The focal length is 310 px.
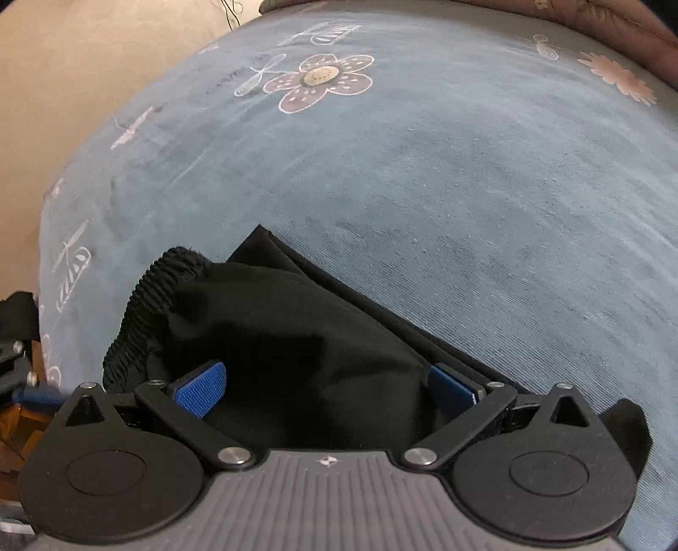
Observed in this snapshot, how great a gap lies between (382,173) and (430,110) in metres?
0.105

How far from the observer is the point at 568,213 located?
184 mm

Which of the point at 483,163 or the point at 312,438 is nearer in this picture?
the point at 312,438

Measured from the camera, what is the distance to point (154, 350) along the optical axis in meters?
0.158

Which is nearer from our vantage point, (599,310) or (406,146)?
(599,310)

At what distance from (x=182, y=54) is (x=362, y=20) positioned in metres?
1.125

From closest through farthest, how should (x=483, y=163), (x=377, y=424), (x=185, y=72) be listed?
(x=377, y=424) → (x=483, y=163) → (x=185, y=72)

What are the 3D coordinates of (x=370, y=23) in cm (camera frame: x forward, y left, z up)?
(43.4, -7.7, 50.6)

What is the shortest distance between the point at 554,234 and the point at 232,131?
0.366 m

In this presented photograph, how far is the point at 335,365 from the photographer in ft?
0.436

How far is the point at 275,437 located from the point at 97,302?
29.6 cm

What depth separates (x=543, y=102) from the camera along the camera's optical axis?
0.779 ft

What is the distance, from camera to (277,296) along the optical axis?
0.151 metres

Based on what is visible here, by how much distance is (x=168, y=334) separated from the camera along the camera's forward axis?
15.3 cm

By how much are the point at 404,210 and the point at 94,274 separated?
367 millimetres

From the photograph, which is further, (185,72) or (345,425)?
(185,72)

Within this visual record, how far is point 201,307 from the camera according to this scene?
0.150 m

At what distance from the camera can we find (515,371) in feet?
0.514

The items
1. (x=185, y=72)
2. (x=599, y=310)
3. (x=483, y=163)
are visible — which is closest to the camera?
(x=599, y=310)

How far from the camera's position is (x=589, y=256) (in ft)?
0.546

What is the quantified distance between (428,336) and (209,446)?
0.468 feet

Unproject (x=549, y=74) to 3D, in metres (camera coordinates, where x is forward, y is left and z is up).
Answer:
(0.257, -0.284, 0.278)

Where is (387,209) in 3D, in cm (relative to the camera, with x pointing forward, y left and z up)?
(22.8, -4.4, 6.0)
